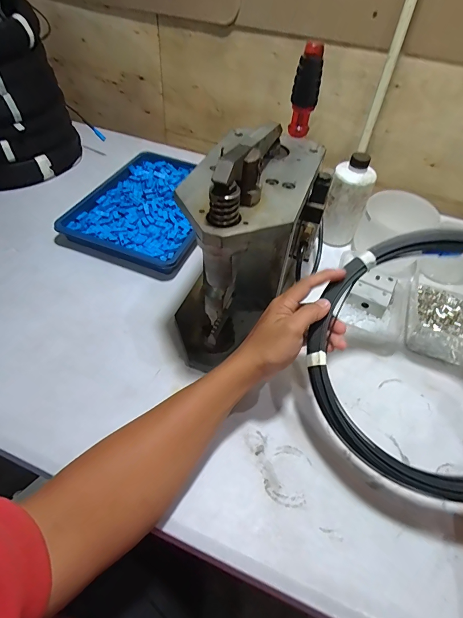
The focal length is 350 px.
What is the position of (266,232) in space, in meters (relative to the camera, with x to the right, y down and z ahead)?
(0.036, -0.077, 0.353)

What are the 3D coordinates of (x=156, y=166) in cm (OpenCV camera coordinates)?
(-16.4, -31.2, 76.0)

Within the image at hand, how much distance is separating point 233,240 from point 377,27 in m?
0.65

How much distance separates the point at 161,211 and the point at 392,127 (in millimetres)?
550

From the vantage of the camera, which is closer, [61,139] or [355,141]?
[61,139]

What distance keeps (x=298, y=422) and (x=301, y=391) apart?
0.04m

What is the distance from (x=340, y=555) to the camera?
13.89 inches

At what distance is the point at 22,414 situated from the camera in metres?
0.43

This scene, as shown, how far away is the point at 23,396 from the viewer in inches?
17.62

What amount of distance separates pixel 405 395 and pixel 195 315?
1.036 ft

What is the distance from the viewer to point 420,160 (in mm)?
811

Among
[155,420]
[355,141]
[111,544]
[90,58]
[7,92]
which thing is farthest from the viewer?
[90,58]

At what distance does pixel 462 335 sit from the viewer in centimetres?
54.2

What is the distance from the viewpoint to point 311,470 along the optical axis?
40.8 centimetres

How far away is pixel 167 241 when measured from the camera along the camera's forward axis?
24.85 inches

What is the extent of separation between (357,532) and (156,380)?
29.1 centimetres

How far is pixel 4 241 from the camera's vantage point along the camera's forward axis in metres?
0.63

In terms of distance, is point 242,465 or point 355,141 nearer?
point 242,465

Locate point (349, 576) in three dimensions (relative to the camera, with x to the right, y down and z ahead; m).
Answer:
(0.115, 0.260, 0.342)

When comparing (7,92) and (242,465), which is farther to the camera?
(7,92)

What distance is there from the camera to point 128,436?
34.9 cm

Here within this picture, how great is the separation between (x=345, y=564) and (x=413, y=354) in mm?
301

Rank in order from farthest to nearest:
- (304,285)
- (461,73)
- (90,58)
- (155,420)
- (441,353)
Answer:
1. (90,58)
2. (461,73)
3. (441,353)
4. (304,285)
5. (155,420)
